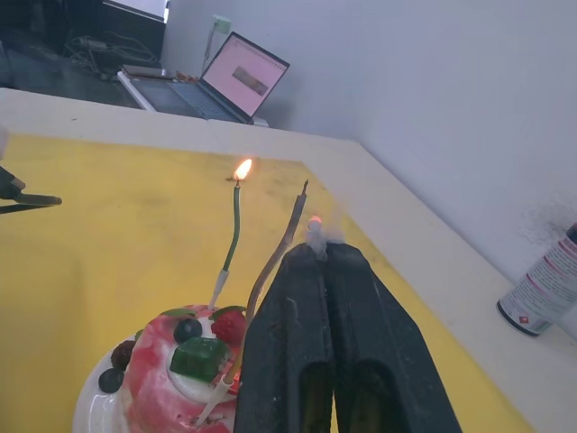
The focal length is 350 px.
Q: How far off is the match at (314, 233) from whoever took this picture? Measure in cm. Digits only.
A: 10.0
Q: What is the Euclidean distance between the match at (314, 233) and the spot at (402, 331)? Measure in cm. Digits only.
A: 4.1
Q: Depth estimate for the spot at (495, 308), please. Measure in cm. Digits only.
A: 48.3
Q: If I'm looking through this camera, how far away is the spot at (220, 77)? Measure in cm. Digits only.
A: 128.0
